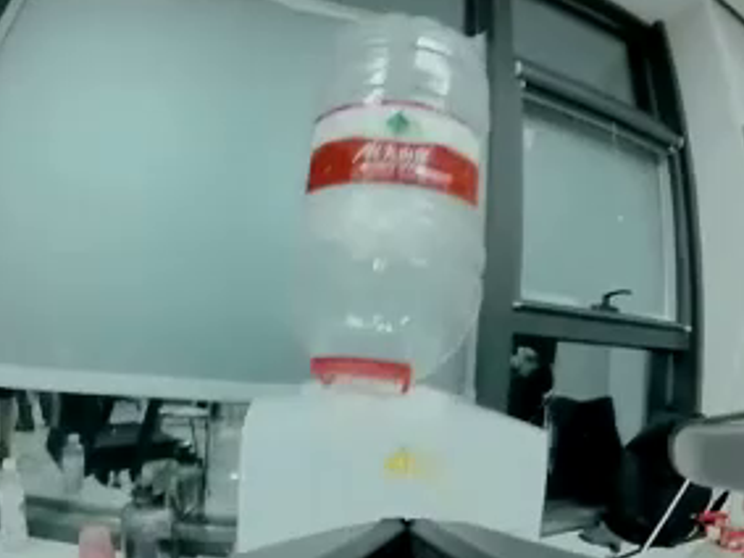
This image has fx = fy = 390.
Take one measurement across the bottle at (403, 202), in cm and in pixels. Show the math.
Actual size ≈ 19.7 cm
Edge pixels: (302, 199), (483, 205)
Size in the image = √((483 − 302)² + (205 − 199)²) = 181 px
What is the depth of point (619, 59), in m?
1.458
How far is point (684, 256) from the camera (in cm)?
130.8
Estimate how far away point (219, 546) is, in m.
0.813
